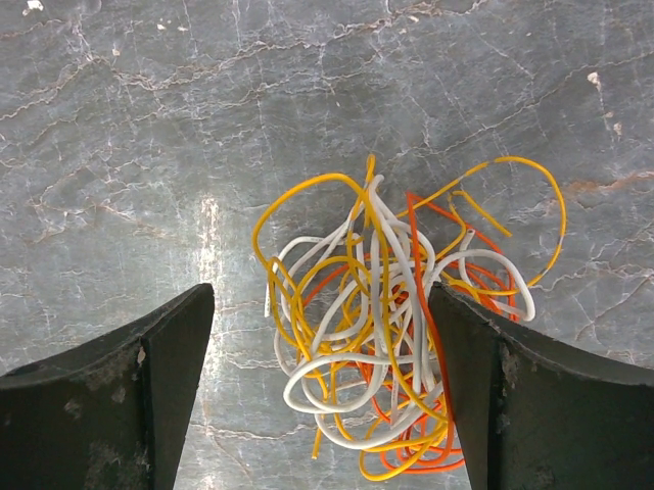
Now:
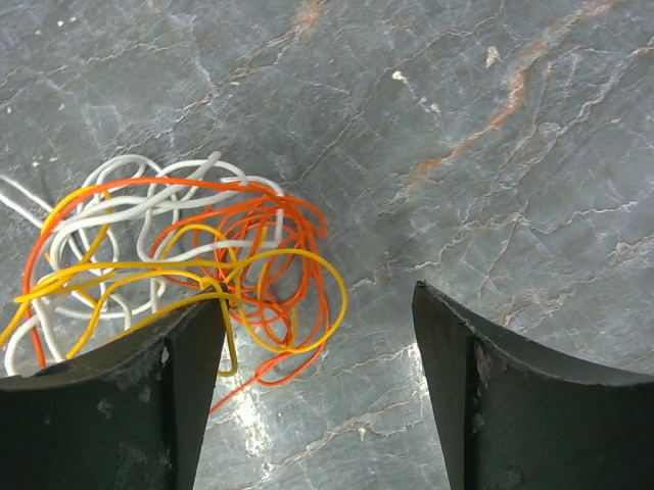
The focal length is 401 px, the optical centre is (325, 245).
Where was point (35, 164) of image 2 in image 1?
[160, 27]
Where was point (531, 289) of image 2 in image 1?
[631, 350]
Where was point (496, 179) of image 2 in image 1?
[646, 227]
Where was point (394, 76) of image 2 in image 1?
[590, 77]
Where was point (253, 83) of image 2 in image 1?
[434, 26]
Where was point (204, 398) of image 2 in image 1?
on the gripper
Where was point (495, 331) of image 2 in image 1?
on the gripper
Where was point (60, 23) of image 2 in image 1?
out of view
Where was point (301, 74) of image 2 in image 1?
[491, 36]
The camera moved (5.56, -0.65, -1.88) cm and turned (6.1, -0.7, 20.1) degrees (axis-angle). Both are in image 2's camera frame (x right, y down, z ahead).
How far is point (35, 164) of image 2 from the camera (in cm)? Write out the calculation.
Same point in image 1: (160, 27)
Lens distortion: small
Without the rotation = (160, 27) rotated by (-6.1, 0.7, -20.1) degrees = (118, 144)
Parallax in x = 118 − 35 = 83 px
Pixels from centre = 118 − 325 = -207 px
Depth = (focal length × move right − pixels from centre × move ahead) ÷ parallax = (401 × 5.56 − (-207) × (-1.88)) ÷ 83 = (2229.56 − 389.16) ÷ 83 = 1840.4 ÷ 83 = 22.2 cm
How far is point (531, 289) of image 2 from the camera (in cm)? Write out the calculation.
Same point in image 1: (631, 350)
Lens distortion: small
Without the rotation = (631, 350) rotated by (-6.1, 0.7, -20.1) degrees = (670, 280)
Parallax in x = 670 − 531 = 139 px
Pixels from centre = 670 − 325 = 345 px
Depth = (focal length × move right − pixels from centre × move ahead) ÷ parallax = (401 × 5.56 − 345 × (-1.88)) ÷ 139 = (2229.56 − (-648.6)) ÷ 139 = 2878.16 ÷ 139 = 20.7 cm
